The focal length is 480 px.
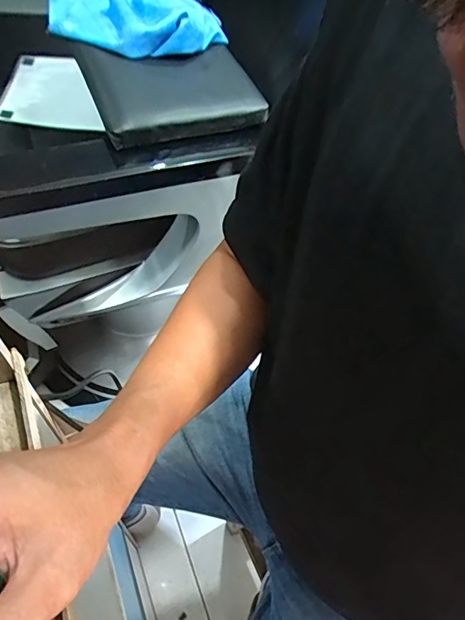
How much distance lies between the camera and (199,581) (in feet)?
3.379

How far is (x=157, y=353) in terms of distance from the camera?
1.162ft

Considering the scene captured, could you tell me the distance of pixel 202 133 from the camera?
25.16 inches

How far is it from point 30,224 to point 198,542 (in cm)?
80.7

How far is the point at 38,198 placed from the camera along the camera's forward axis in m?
0.557

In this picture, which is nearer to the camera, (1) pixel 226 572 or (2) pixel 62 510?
(2) pixel 62 510

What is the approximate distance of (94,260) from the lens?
829 millimetres

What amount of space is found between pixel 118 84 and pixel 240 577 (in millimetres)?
991

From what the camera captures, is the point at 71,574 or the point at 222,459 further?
the point at 222,459

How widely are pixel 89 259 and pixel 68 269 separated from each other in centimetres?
3.9

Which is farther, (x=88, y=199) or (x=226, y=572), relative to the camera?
(x=226, y=572)

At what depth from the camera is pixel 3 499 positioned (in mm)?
196

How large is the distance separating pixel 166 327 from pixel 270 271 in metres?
0.097

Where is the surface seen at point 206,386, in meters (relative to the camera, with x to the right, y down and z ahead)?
(-0.019, 0.057, 0.355)

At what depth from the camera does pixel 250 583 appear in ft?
3.424

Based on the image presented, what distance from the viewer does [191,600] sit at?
1.007 meters

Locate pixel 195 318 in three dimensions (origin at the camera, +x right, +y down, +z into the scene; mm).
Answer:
(-30, 7, 385)

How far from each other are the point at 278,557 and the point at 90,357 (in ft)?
2.772

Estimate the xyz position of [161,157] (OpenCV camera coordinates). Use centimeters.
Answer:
(-9.3, -19.9, 63.0)

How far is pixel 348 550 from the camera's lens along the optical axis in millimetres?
338

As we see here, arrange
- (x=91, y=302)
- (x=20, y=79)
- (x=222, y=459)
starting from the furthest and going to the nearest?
(x=20, y=79) → (x=91, y=302) → (x=222, y=459)

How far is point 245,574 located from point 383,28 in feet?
3.542

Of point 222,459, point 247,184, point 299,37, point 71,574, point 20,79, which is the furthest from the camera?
point 20,79
